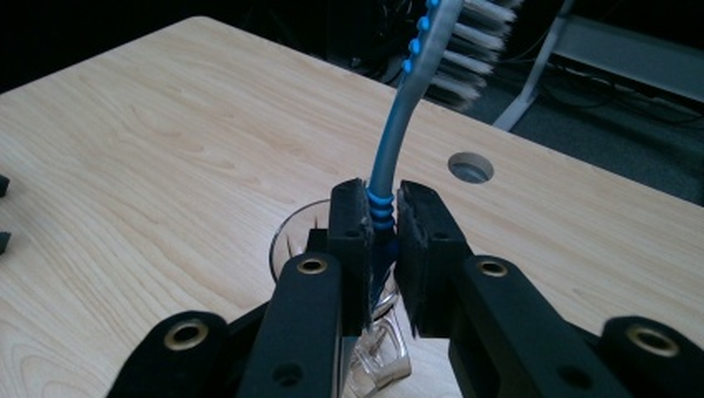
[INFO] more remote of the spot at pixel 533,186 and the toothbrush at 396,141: the spot at pixel 533,186
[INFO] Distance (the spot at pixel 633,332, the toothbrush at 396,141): 60 millimetres
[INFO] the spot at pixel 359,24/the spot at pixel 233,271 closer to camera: the spot at pixel 233,271
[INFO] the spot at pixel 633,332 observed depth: 57 millimetres
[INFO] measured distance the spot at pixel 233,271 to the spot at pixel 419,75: 264 millimetres
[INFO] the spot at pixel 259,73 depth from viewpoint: 514 millimetres
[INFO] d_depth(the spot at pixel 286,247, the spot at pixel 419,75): 137 millimetres
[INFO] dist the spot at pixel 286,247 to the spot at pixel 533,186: 282 millimetres
